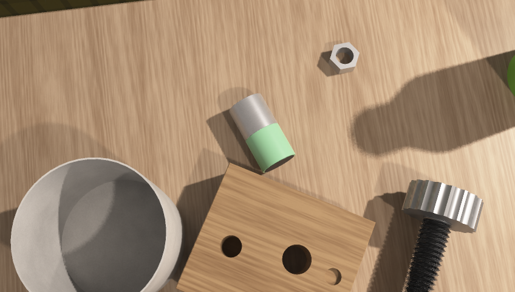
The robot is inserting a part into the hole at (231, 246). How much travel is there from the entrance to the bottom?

2.4 centimetres.

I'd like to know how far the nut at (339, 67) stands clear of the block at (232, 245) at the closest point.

9.7 centimetres.

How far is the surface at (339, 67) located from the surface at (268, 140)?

7.9 centimetres.

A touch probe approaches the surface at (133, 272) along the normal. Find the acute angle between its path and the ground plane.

90°.

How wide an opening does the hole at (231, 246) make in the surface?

1.4 centimetres.

